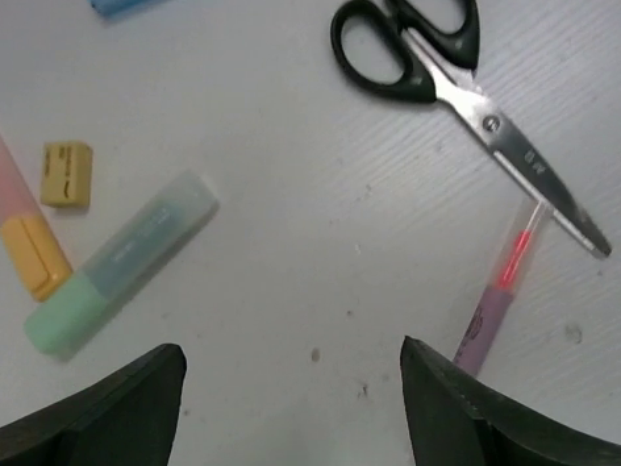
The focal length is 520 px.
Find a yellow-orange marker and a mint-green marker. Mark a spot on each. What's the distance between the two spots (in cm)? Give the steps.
Yellow-orange marker: at (37, 256), depth ~ 26.1 cm
Mint-green marker: at (75, 311), depth ~ 25.2 cm
Difference in the image plane ~ 3.6 cm
Depth difference = 26.1 - 25.2 = 0.9 cm
Total distance = sqrt(difference in the image plane**2 + depth difference**2) = sqrt(3.6**2 + 0.9**2) = 3.7 cm
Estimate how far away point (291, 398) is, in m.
0.24
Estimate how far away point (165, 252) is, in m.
0.26
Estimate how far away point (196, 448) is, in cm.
24.7
